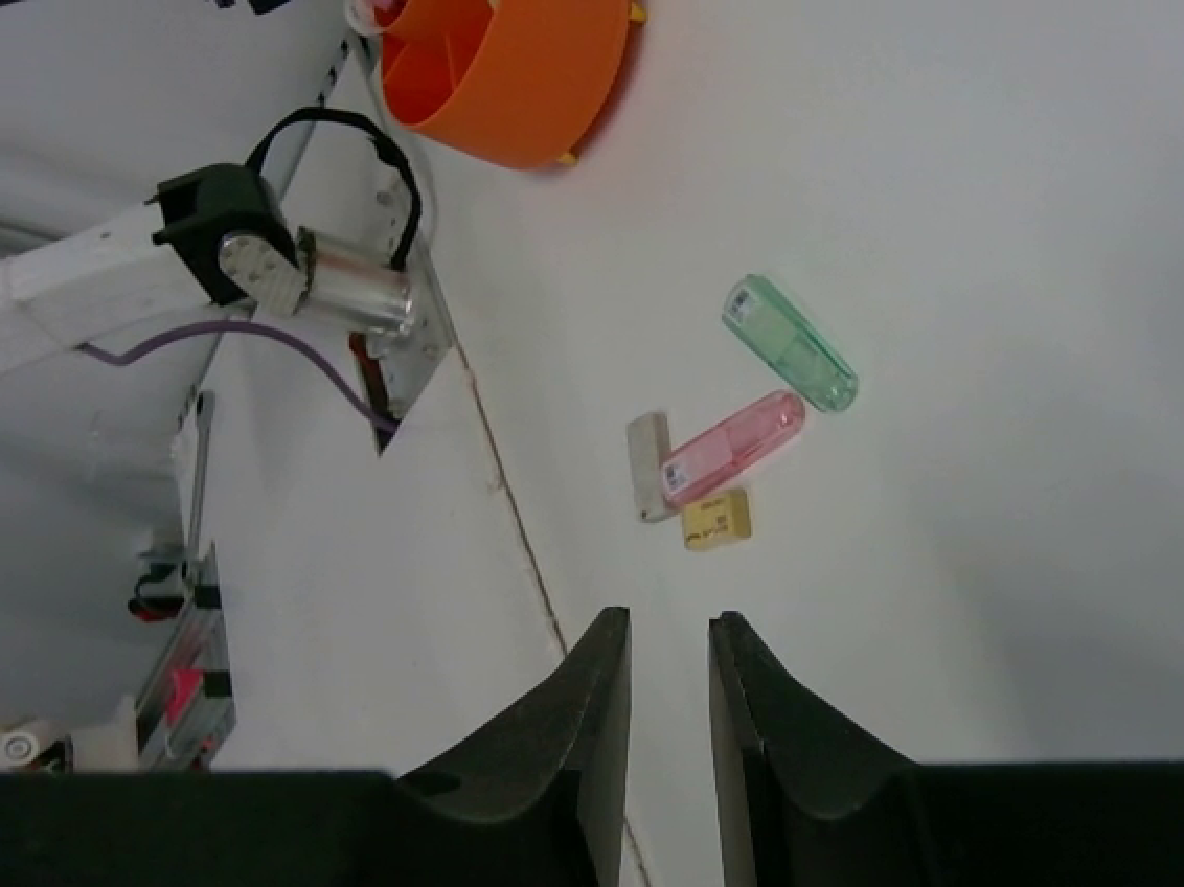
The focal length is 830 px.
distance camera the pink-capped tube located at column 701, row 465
39.6 cm.
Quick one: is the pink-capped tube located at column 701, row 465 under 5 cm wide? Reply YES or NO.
YES.
